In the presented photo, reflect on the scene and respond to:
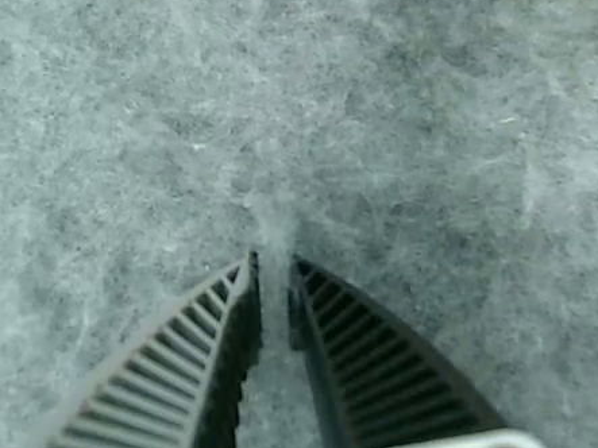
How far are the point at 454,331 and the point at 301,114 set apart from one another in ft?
0.223

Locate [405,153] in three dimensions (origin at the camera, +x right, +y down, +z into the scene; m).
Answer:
(0.028, -0.019, 0.158)

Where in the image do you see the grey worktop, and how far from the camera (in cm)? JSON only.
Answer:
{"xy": [95, 77], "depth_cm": 16.6}

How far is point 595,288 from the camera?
0.488 ft

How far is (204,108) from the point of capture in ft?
0.534

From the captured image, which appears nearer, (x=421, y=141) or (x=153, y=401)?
(x=153, y=401)

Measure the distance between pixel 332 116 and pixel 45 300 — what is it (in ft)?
0.285

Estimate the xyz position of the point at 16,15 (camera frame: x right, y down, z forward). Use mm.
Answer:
(-78, -58, 170)

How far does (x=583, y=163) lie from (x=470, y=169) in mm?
29

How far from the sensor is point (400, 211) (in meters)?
0.155

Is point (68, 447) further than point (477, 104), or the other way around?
point (477, 104)

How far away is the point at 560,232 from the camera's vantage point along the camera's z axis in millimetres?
152

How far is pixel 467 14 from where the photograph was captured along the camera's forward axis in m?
0.163

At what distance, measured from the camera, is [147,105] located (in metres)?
0.164

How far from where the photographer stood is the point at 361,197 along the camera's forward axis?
15.6 centimetres

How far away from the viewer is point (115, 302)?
0.511 ft

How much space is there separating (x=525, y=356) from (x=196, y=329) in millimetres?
83
